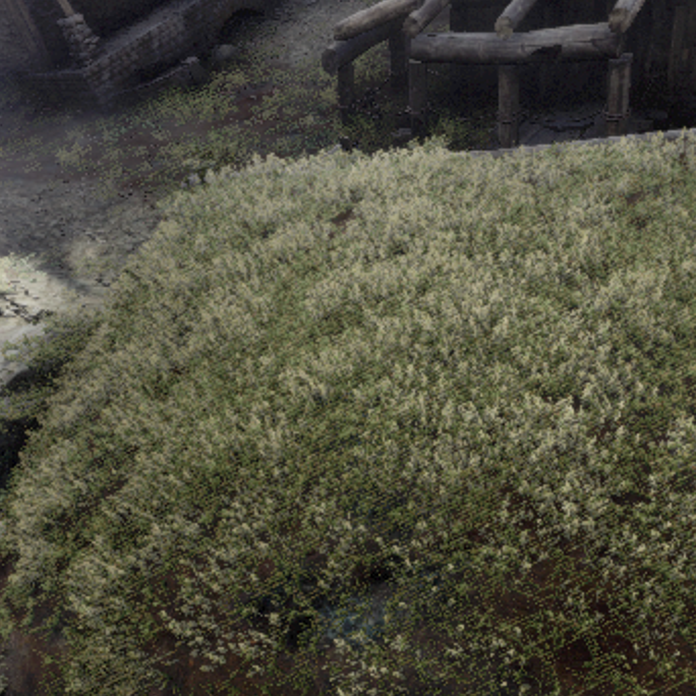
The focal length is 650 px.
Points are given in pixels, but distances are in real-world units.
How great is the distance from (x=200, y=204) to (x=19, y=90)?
52.1 ft

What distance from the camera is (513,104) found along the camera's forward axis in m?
13.7

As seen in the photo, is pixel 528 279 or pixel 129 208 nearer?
pixel 528 279

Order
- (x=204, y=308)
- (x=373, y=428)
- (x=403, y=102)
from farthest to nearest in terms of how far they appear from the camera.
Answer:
(x=403, y=102) → (x=204, y=308) → (x=373, y=428)

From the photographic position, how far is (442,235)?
6.32m

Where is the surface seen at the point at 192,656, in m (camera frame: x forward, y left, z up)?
(4.59, 1.10, -2.19)

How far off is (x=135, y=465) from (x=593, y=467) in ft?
12.4

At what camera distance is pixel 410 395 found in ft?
16.7

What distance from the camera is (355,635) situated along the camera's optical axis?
13.6ft

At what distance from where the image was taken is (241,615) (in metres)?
4.64

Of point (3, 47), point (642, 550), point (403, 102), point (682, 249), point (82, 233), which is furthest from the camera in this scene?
point (3, 47)

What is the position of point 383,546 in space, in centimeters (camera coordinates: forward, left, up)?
(449, -25, -139)

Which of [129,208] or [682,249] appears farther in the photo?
[129,208]

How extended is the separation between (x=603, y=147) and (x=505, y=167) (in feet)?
4.06

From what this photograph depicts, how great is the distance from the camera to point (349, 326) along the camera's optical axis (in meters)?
5.87

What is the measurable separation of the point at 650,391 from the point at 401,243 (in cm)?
270

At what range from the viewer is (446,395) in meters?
5.10

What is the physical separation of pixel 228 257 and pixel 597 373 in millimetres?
3924

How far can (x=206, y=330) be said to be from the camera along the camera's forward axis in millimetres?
6293

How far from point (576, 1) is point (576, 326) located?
11595 mm

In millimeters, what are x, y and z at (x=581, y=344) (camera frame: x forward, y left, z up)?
(5082, -1844, 17)

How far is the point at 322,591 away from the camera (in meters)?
4.56
